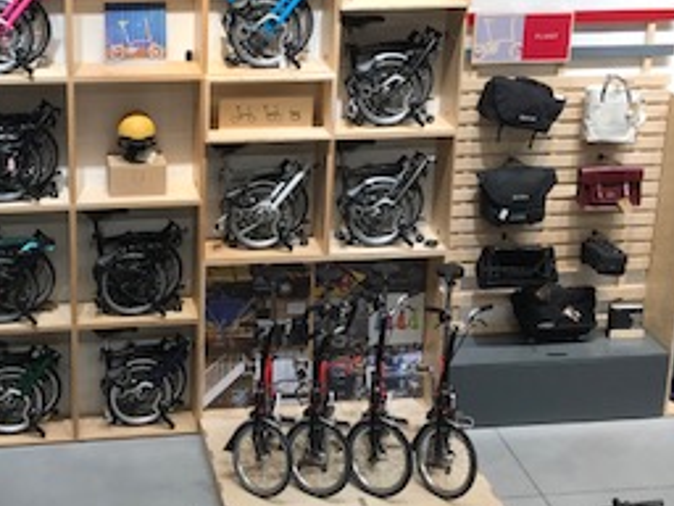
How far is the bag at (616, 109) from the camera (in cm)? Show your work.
Edge pixels: (612, 74), (612, 145)
Real size ≈ 42.0 cm
Size in the image = 145 - 74 = 71 px
Focal length ≈ 1360 px
Distance = focal length * real size / size in the image = 1360 * 42.0 / 71 = 804.5 cm
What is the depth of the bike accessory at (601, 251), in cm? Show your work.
Edge pixels: (581, 240), (626, 270)
Real size ≈ 31.6 cm
Size in the image = sqrt((626 - 581)^2 + (270 - 240)^2) = 54 px
Distance = focal length * real size / size in the image = 1360 * 31.6 / 54 = 795.9 cm
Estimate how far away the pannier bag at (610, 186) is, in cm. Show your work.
Edge pixels: (576, 186), (642, 186)
Real size ≈ 40.4 cm
Size in the image = 642 - 576 = 66 px
Distance = focal length * real size / size in the image = 1360 * 40.4 / 66 = 832.5 cm
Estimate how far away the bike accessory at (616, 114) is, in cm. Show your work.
Edge pixels: (612, 74), (612, 145)
Real size ≈ 42.0 cm
Size in the image = 145 - 74 = 71 px
Distance = focal length * real size / size in the image = 1360 * 42.0 / 71 = 804.5 cm
